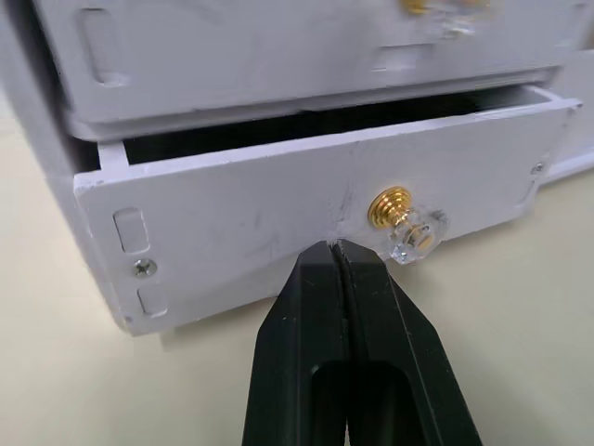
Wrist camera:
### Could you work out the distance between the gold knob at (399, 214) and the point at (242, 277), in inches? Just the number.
2

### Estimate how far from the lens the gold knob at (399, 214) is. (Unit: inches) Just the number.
4

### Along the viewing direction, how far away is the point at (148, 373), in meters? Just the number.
0.10

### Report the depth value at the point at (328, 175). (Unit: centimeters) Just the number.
9

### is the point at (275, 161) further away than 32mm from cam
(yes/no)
yes

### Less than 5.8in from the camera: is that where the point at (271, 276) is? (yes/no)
yes

